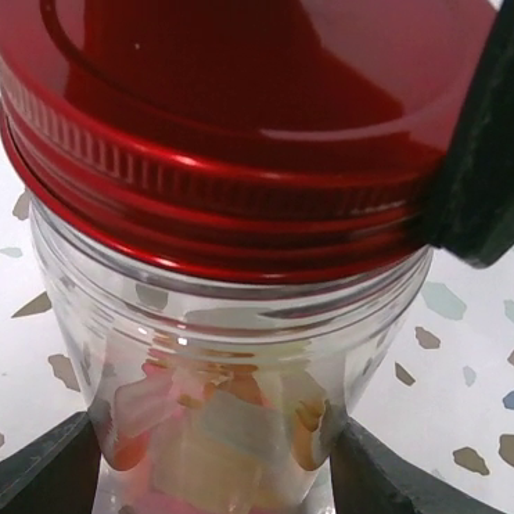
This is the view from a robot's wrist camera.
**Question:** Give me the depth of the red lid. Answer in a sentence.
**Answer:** The red lid lies at roughly 1.9 inches from the camera.

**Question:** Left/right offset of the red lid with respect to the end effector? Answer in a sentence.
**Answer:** The lateral shift required before the jaws line up with the red lid is 0.2 inches right.

